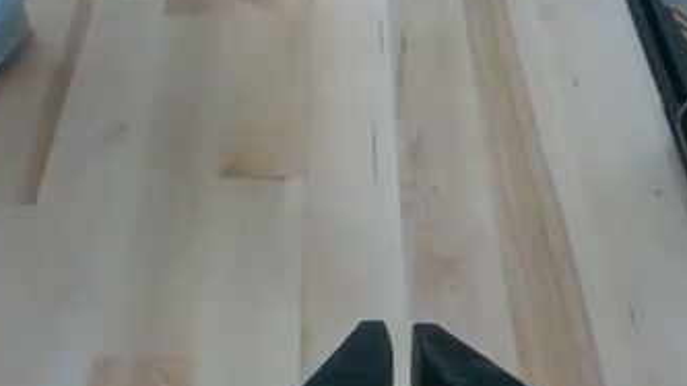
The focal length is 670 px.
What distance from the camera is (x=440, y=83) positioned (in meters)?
0.366

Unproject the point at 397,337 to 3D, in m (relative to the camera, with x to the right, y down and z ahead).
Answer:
(0.023, 0.061, 0.280)

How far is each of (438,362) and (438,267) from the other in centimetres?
21.5

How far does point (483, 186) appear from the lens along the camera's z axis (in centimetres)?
32.5

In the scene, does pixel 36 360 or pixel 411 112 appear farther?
pixel 411 112

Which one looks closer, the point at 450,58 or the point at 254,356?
the point at 254,356

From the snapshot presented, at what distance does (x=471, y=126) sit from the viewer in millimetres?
348

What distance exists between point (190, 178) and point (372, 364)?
260 mm

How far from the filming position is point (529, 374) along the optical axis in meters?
0.270

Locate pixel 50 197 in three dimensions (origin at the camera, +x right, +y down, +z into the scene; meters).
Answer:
(-0.143, 0.002, 0.326)

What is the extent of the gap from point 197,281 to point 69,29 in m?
0.193

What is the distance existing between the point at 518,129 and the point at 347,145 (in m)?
0.089

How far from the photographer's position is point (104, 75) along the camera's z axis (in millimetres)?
374

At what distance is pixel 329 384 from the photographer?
0.260ft

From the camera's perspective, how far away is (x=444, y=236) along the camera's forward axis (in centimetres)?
31.0

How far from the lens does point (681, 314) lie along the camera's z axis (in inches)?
11.22

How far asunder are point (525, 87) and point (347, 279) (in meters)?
0.150

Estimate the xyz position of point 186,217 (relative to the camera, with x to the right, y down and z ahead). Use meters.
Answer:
(-0.074, 0.012, 0.317)

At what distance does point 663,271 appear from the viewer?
0.297 meters

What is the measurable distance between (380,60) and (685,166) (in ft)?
0.545
